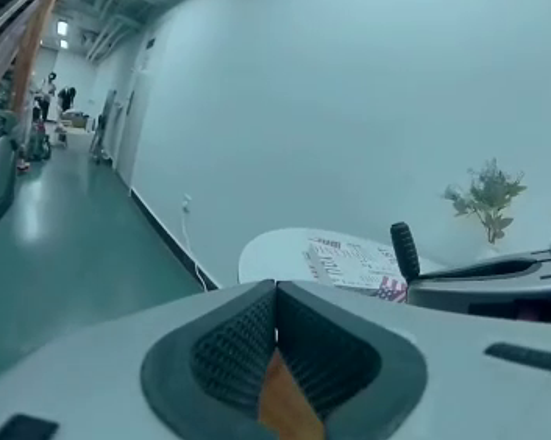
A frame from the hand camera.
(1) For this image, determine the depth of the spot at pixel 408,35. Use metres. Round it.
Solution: About 0.60 metres.
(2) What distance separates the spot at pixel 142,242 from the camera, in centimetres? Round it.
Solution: About 166 centimetres from the camera.
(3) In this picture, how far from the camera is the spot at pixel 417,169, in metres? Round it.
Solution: 0.67 metres from the camera.
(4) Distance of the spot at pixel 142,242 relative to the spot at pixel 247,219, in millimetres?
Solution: About 1004 millimetres, straight-line.
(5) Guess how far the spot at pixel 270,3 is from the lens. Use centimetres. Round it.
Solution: Close to 97 centimetres.
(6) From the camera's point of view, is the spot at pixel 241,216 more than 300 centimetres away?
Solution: nope
